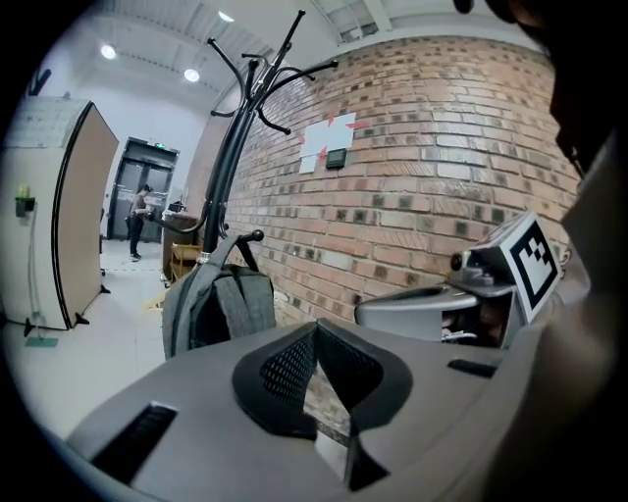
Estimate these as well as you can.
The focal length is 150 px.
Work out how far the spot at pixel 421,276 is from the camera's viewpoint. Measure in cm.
38.7

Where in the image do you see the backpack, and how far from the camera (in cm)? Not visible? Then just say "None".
211,304, 17.6 cm

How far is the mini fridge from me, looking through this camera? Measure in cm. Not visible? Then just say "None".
None

